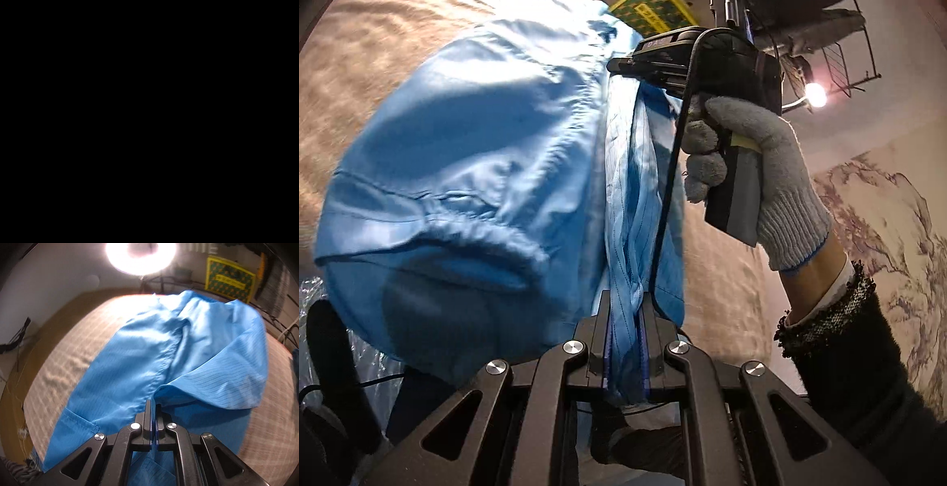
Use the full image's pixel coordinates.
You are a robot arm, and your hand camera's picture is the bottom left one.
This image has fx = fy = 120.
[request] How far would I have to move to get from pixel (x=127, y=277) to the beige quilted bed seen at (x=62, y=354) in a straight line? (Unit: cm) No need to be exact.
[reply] Approx. 158 cm.
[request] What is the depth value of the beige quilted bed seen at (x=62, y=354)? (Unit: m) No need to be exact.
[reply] Approx. 0.29 m.
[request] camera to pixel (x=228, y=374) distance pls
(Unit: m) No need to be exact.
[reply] Approx. 0.14 m.
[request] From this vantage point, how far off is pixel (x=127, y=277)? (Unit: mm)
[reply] Approx. 1201 mm.
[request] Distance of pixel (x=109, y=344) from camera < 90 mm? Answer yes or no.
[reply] No.
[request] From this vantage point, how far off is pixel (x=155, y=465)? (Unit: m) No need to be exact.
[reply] Approx. 0.10 m.
